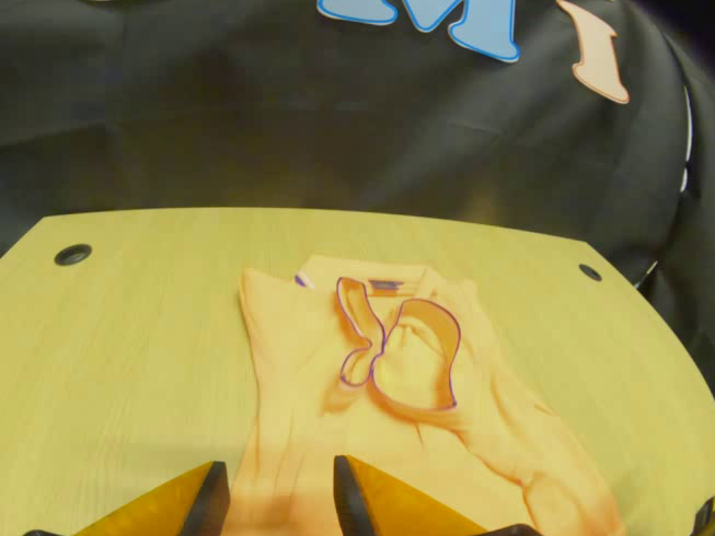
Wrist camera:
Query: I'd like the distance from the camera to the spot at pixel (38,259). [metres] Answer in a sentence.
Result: The depth of the spot at pixel (38,259) is 0.326 m.
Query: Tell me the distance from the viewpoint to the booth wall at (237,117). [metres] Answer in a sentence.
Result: The distance from the camera to the booth wall at (237,117) is 0.449 m.
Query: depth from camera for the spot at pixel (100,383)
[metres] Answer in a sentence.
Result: Measured from the camera, the spot at pixel (100,383) is 0.206 m away.
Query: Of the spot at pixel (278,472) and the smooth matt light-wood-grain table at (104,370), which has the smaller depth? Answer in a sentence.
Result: Depth-wise, of the spot at pixel (278,472) and the smooth matt light-wood-grain table at (104,370), the nearer is the spot at pixel (278,472).
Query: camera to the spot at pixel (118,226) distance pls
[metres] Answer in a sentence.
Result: The picture puts the spot at pixel (118,226) at a depth of 0.433 m.
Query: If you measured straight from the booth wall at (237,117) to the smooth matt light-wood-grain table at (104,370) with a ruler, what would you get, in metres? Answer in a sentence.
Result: The distance separating the booth wall at (237,117) and the smooth matt light-wood-grain table at (104,370) is roughly 0.419 m.
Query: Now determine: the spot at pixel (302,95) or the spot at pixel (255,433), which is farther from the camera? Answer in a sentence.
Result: Depth comparison of the spot at pixel (302,95) and the spot at pixel (255,433): the farther is the spot at pixel (302,95).
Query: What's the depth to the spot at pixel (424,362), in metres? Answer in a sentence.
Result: Judging by eye, the spot at pixel (424,362) is 0.293 m from the camera.
